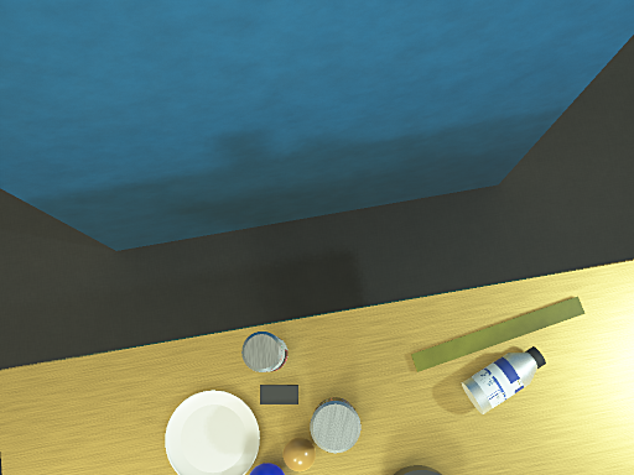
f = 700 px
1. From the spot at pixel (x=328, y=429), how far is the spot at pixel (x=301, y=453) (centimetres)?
9.3 centimeters
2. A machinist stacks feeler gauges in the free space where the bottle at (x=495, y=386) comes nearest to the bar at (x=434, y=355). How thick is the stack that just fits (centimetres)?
1.9 centimeters
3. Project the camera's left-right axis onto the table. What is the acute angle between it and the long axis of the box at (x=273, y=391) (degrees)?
0 degrees
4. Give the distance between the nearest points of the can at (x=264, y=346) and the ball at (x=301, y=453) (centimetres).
9.9 centimeters
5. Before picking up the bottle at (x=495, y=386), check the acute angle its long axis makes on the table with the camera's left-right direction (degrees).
32 degrees
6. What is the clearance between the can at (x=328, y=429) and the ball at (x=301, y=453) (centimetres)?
1.2 centimeters
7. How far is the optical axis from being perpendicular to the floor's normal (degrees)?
79 degrees
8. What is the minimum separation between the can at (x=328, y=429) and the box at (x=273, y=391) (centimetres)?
2.5 centimeters
